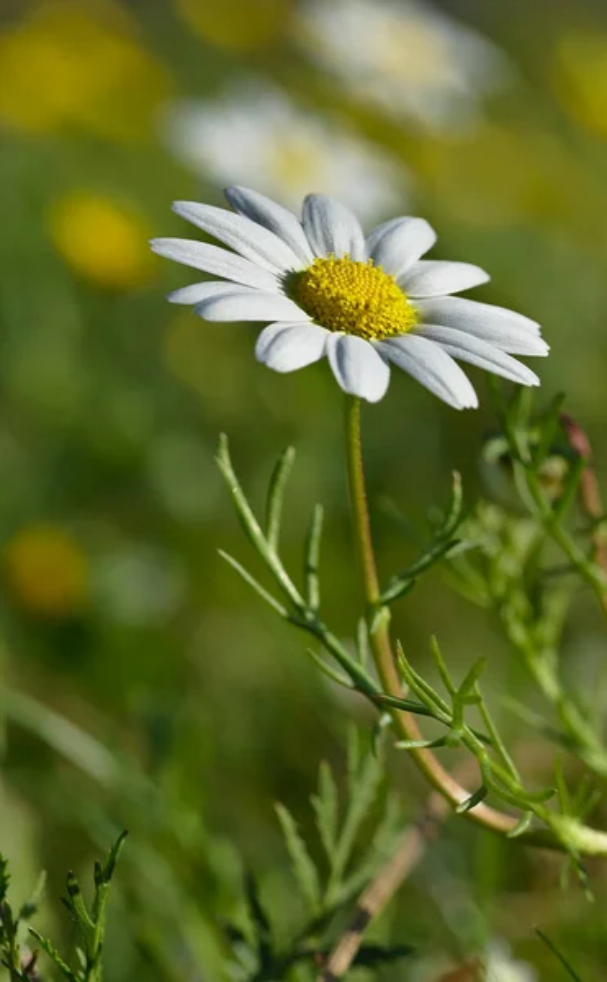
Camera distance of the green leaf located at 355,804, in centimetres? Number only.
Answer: 18.3
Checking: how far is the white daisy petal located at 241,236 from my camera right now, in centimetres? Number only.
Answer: 15.7
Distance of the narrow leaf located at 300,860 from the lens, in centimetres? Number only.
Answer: 17.3
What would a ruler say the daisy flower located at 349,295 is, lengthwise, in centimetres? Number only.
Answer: 3.1
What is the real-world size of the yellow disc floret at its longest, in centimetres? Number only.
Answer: 1.0
